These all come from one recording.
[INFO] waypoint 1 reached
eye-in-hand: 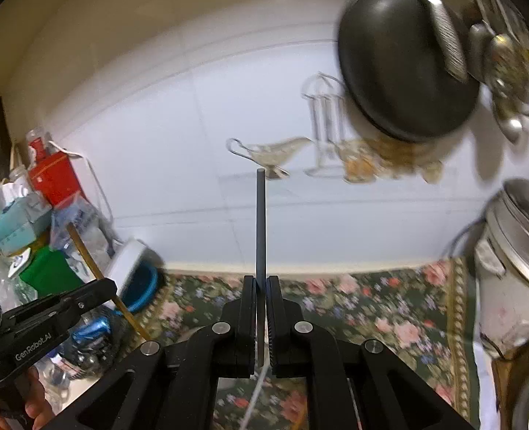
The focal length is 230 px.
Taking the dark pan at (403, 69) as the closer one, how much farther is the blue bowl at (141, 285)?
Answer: Roughly 13.5 inches.
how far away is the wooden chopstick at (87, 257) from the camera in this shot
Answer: Roughly 5.8 inches.
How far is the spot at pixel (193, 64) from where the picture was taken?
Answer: Roughly 11.4 inches.
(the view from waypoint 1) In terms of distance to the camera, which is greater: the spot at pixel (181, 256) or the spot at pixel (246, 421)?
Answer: The spot at pixel (181, 256).
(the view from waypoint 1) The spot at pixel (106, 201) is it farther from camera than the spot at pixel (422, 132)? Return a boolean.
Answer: True
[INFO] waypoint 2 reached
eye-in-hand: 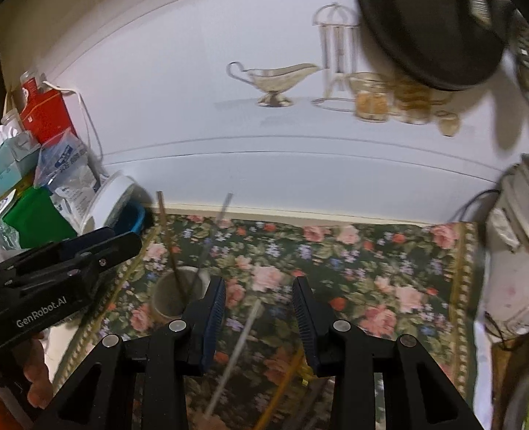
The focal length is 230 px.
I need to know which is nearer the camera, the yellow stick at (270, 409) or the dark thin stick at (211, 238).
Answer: The yellow stick.
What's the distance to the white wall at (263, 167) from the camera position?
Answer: Roughly 15.9 inches.
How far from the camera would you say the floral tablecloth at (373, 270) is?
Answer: Roughly 14.7 inches.
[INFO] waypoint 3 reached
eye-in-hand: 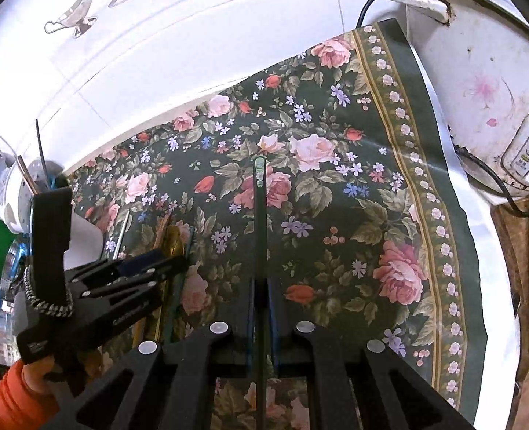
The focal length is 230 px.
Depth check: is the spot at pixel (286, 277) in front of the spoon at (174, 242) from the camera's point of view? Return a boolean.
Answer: True
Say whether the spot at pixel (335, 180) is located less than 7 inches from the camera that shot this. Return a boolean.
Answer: False
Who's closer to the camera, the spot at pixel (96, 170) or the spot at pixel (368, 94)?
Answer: The spot at pixel (368, 94).
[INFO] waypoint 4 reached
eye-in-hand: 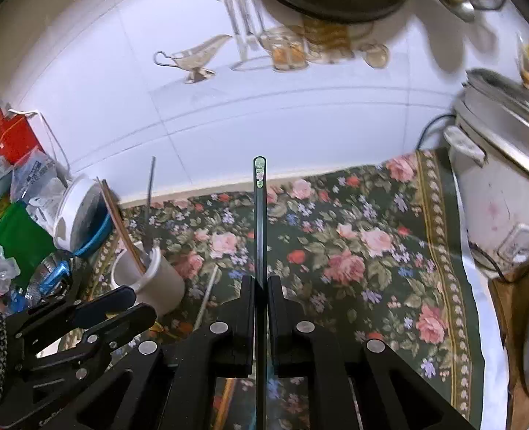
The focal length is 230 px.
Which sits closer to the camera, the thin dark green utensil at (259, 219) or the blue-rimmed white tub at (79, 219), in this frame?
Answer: The thin dark green utensil.
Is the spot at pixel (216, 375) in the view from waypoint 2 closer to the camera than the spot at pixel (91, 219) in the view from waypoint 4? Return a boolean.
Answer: True
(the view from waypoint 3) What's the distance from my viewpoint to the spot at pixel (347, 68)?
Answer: Roughly 7.8 inches.
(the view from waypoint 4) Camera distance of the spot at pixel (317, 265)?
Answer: Roughly 13.0 inches.
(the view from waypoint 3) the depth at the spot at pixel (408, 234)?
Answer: Roughly 7.0 inches.
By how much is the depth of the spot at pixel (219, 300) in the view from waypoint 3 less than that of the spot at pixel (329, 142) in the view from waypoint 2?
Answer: 5.9 inches.
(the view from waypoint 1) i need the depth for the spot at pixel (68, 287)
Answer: Roughly 15.0 inches.
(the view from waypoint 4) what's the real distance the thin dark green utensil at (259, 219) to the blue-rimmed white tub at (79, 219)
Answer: Roughly 18.9 inches.
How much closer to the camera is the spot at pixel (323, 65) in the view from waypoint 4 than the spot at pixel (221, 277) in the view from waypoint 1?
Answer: 9.4 inches.
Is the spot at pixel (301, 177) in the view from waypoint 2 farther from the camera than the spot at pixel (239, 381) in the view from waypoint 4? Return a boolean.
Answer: True
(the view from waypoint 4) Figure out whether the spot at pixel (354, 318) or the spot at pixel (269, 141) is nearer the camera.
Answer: The spot at pixel (354, 318).
